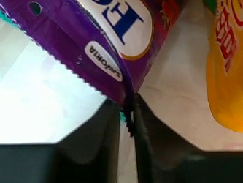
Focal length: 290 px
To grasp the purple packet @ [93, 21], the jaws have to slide left.
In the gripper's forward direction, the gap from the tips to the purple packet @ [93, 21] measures 0.5 centimeters.
